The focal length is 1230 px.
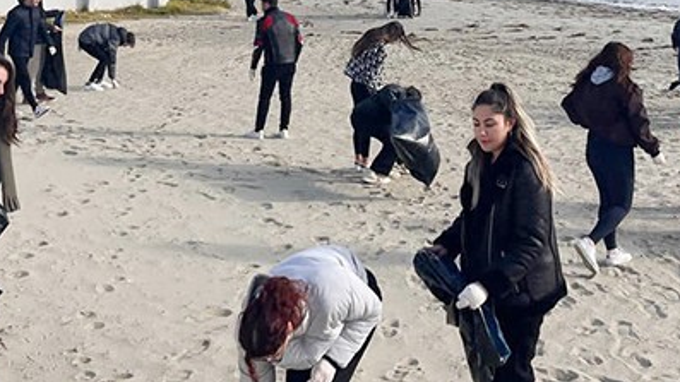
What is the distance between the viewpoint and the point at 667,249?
8.05m

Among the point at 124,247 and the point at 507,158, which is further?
the point at 124,247

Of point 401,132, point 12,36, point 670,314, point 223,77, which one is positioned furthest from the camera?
point 223,77

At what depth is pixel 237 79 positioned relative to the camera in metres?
15.6

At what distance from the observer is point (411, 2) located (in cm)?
2807

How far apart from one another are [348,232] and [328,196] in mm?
1023

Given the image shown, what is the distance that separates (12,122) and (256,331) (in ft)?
5.54

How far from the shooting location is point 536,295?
4385 mm

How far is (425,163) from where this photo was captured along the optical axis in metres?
9.12

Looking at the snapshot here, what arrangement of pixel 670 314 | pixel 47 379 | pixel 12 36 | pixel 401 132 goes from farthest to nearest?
pixel 12 36 → pixel 401 132 → pixel 670 314 → pixel 47 379

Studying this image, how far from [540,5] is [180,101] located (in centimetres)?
2047

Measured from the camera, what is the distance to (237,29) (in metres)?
23.1

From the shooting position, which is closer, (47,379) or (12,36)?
(47,379)

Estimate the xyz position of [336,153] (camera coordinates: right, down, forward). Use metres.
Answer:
(-0.03, -0.33, 10.81)

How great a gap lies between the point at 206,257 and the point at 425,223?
67.0 inches

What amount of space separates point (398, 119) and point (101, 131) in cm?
399

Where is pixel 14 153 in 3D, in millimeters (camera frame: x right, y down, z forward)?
(-2764, -325, 10578)

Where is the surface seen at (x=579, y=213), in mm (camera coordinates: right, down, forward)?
(1745, 162, 8957)

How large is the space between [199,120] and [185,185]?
2.99 metres

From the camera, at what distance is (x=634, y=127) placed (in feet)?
23.4

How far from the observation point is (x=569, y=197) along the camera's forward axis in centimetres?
942

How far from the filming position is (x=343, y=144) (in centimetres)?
1120
